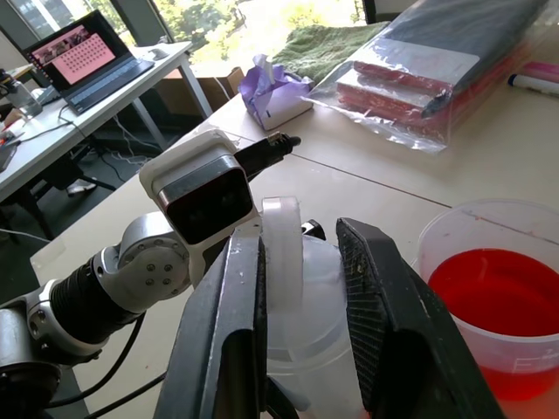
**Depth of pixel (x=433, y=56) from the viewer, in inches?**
16.4 in

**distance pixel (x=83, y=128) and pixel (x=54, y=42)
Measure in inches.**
14.6 in

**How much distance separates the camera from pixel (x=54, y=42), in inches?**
44.8 in

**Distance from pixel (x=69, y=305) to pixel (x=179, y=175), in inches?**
5.8 in

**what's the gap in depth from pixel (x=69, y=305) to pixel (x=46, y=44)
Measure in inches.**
35.5 in

